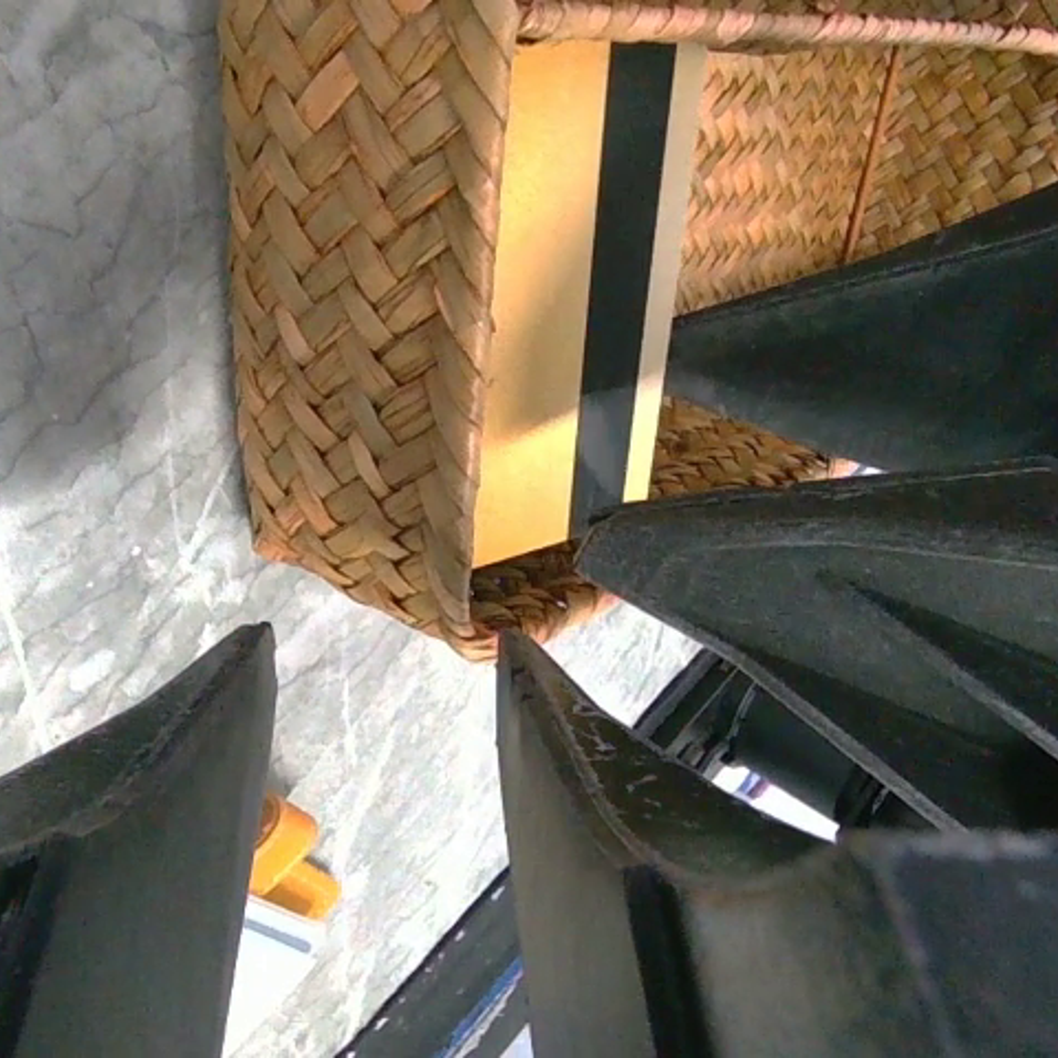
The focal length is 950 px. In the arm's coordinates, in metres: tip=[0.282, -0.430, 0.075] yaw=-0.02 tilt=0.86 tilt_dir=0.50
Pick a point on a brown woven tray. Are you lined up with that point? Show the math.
Brown woven tray: pixel (889, 115)
Where the gripper would land if it went straight down: (185, 523)
Error right in the image ≈ 0.256 m
Error up in the image ≈ 0.060 m
Image right, in the arm's axes = (cos(yaw), sin(yaw)) = (cos(-0.02), sin(-0.02)) = (1.000, -0.020)
Image up, in the arm's axes = (-sin(yaw), cos(yaw)) = (0.020, 1.000)
Move = error right × image right + error up × image up = 0.256 × (1.000, -0.020) + 0.060 × (0.020, 1.000) = (0.257, 0.055) m
Goal = tip + move = (0.282, -0.430) + (0.257, 0.055) = (0.539, -0.375) m
Distance to move = √(0.257² + 0.055²) = 0.263 m
Lined up (within 0.02 m)? 0.263 ≥ 0.02, so no
